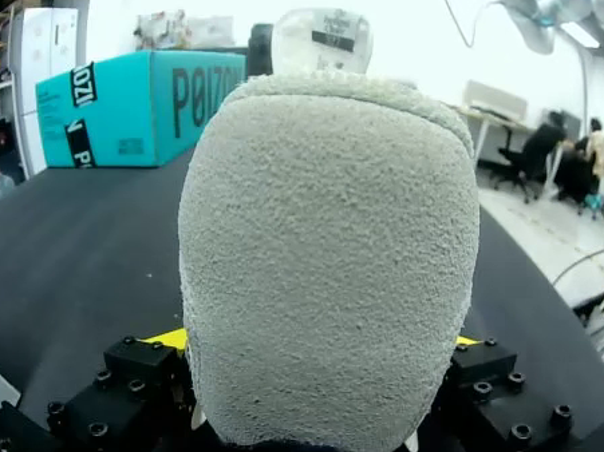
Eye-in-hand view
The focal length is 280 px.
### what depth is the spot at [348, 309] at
Approximately 5.5 centimeters.

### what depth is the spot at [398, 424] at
Approximately 5.8 centimeters.

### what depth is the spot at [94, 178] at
Approximately 30.9 centimeters.

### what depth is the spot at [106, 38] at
Approximately 218.8 centimeters.

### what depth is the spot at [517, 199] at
Approximately 238.6 centimeters.

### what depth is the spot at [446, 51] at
Approximately 244.9 centimeters.

